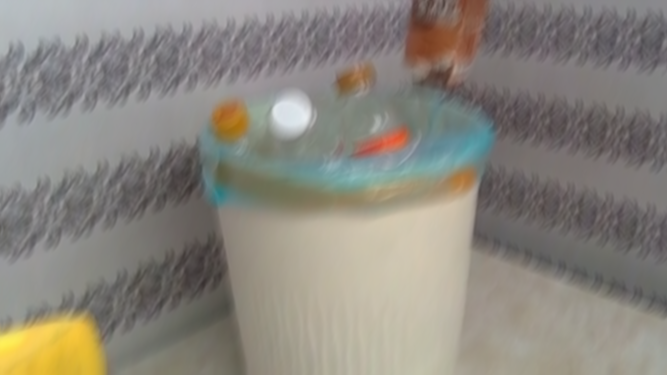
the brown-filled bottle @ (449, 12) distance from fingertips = 345mm
